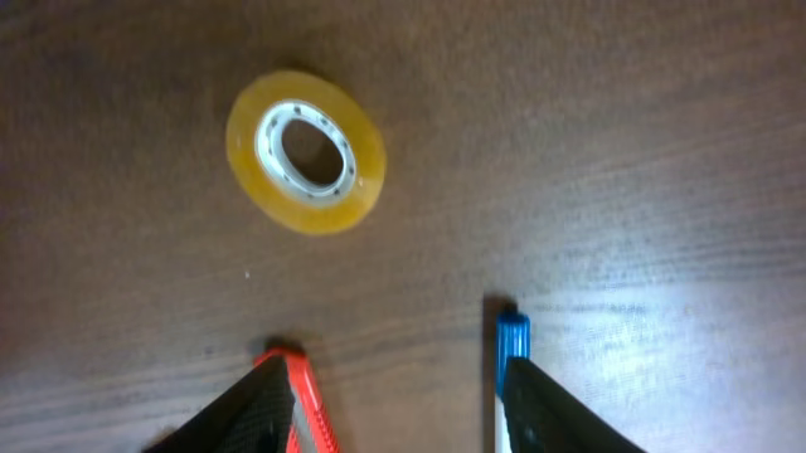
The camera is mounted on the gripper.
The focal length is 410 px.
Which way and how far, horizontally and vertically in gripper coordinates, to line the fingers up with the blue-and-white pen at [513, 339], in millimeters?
Move 47 millimeters right and 43 millimeters down.
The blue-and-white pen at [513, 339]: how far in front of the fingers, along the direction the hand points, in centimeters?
Approx. 6.4 centimeters.
